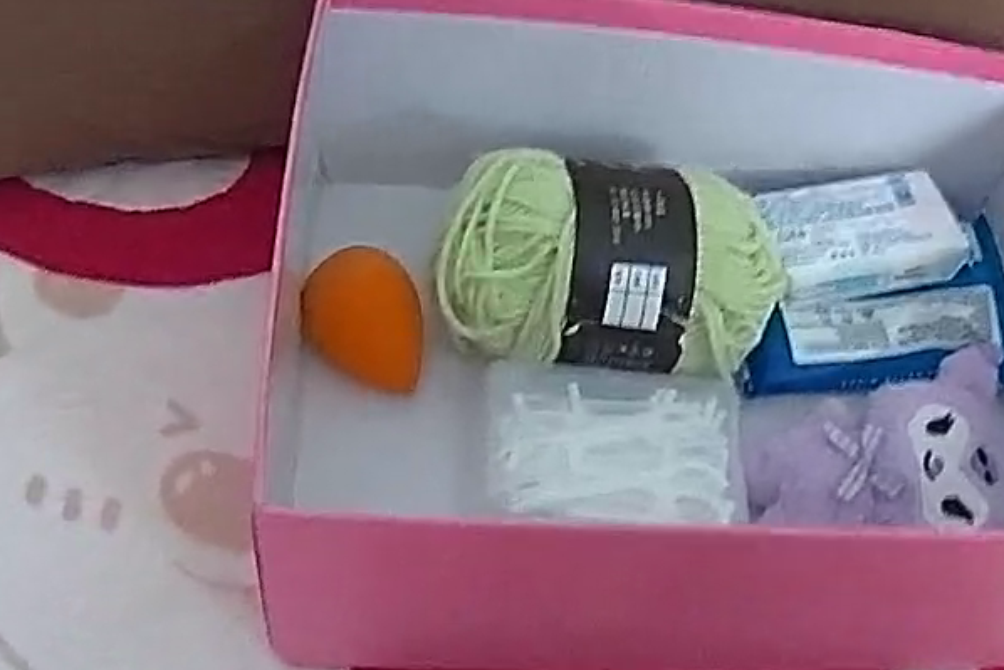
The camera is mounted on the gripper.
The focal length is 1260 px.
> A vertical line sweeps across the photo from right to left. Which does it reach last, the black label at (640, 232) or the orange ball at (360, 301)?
The orange ball.
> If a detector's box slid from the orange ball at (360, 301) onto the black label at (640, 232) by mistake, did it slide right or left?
Right.
